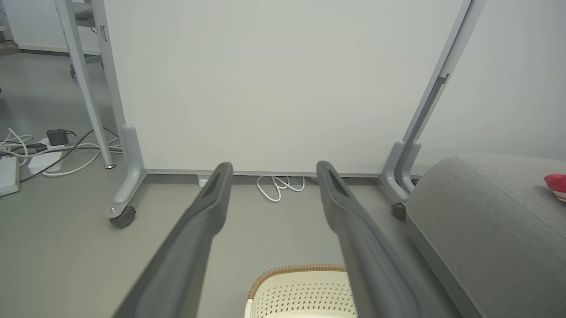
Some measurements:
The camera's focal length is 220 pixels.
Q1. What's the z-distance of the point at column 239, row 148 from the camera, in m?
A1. 0.745 m

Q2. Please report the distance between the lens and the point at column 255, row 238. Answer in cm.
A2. 64.7 cm

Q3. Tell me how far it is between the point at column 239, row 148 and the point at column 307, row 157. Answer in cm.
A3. 25.4 cm

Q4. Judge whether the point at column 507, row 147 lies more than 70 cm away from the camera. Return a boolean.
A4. True

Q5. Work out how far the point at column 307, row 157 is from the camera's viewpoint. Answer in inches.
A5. 31.7 in

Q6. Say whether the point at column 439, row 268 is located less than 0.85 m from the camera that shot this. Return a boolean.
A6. True

